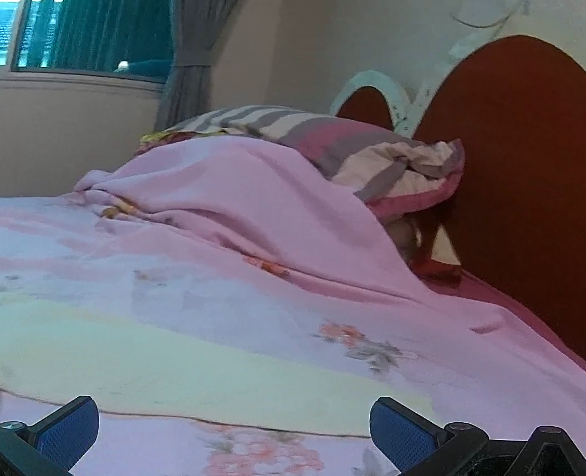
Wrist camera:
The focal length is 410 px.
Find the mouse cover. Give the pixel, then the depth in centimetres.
The camera can't see the mouse cover from here.
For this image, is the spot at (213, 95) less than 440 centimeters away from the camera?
Yes.
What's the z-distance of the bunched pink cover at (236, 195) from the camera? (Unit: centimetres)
64.0 centimeters.
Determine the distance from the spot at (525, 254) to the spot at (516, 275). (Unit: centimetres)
4.6 centimeters.
